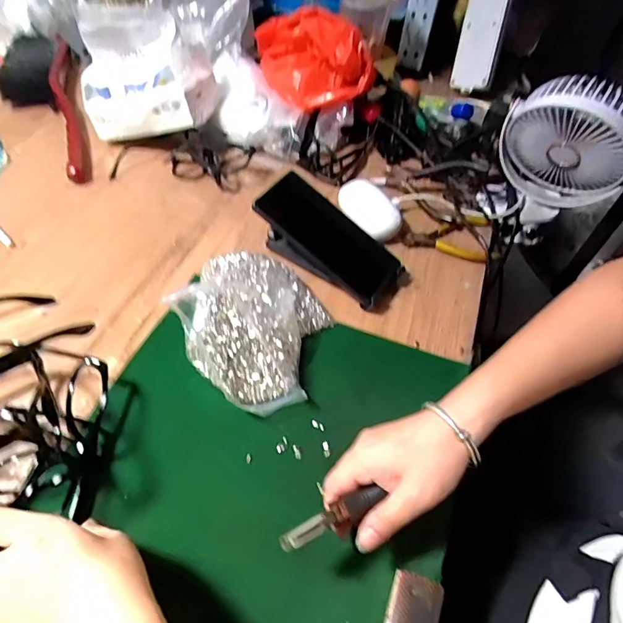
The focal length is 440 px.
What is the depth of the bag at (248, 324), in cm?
43.6
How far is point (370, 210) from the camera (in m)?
0.54
